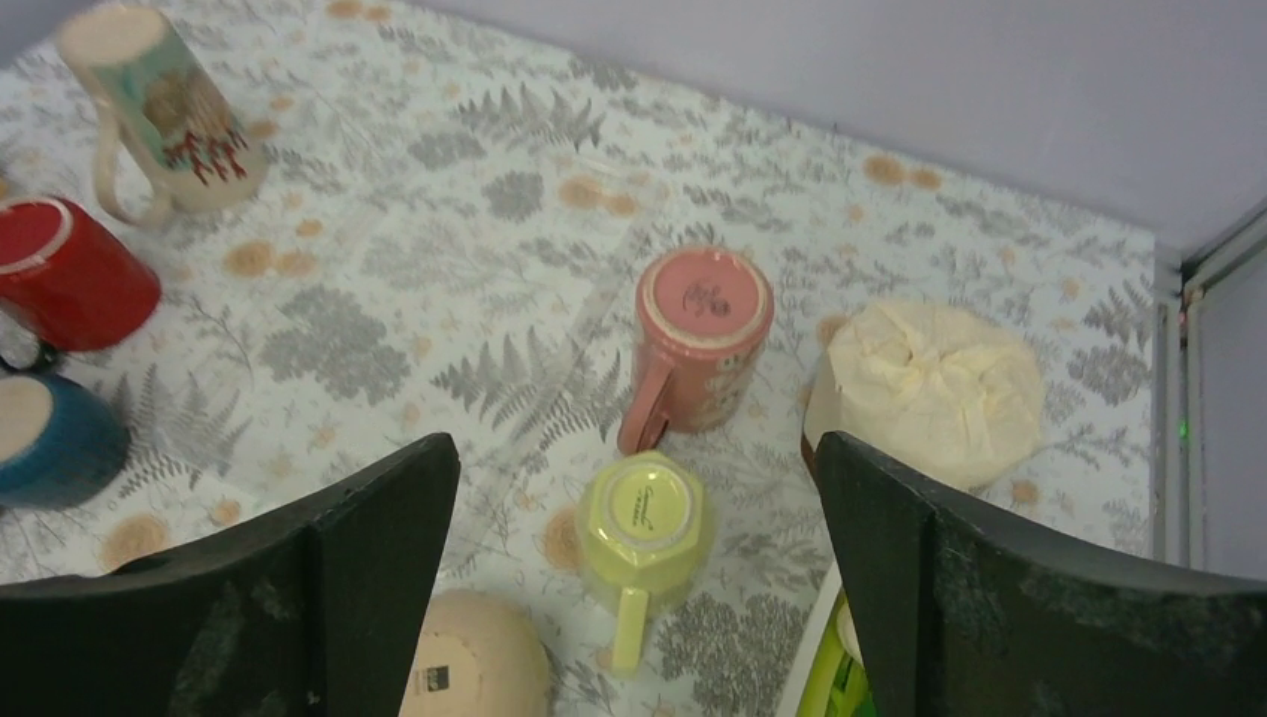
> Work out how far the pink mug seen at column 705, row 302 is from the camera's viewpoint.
about 39.8 cm
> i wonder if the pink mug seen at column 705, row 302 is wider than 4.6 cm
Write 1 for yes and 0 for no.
1
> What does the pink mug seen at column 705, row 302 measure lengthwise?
about 13.4 cm
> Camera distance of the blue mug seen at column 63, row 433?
about 40.1 cm
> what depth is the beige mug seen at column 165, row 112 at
about 48.5 cm
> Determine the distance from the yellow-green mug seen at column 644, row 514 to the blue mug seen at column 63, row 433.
about 37.1 cm
